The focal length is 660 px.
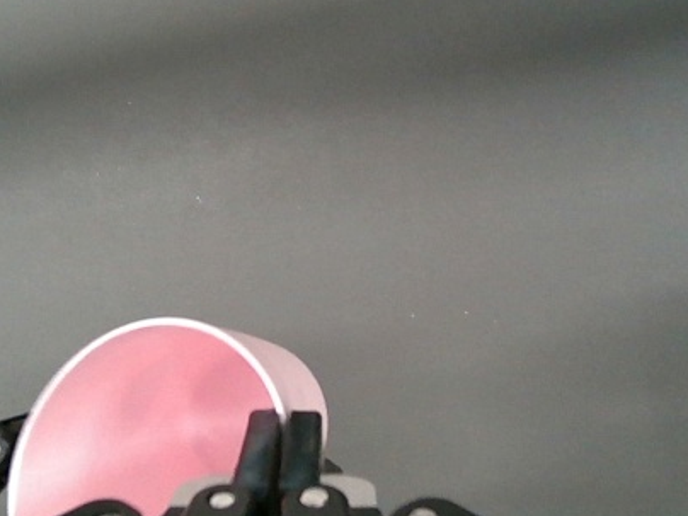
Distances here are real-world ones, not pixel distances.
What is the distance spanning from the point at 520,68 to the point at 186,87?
0.908 ft

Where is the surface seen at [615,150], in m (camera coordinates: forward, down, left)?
(0.489, -0.079, -0.199)

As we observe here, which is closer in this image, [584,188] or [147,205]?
[584,188]

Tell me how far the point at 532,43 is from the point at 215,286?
326 mm

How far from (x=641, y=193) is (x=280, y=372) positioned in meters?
0.388

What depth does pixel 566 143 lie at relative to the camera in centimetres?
49.6

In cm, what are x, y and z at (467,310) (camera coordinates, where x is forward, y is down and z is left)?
(52.9, 4.1, -9.7)

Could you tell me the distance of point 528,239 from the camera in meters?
0.512

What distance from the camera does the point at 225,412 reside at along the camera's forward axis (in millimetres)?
243

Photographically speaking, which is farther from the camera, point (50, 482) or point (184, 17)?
point (184, 17)

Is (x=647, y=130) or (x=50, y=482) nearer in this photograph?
(x=50, y=482)

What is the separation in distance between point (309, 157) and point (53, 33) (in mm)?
271

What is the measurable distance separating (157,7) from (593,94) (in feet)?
1.201

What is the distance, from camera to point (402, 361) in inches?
21.54

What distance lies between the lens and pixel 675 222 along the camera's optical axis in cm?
48.7

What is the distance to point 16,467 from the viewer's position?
0.181 metres

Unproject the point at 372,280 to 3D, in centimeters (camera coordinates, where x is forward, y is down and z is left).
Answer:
(54.4, 1.8, -2.2)

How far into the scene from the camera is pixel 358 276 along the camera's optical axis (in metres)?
0.546

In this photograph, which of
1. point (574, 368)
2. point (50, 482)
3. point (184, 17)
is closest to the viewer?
point (50, 482)

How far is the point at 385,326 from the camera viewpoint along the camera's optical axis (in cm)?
54.7

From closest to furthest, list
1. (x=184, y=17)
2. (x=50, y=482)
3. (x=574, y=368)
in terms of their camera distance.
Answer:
(x=50, y=482) → (x=574, y=368) → (x=184, y=17)

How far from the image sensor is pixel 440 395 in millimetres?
544

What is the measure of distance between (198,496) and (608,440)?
0.466m
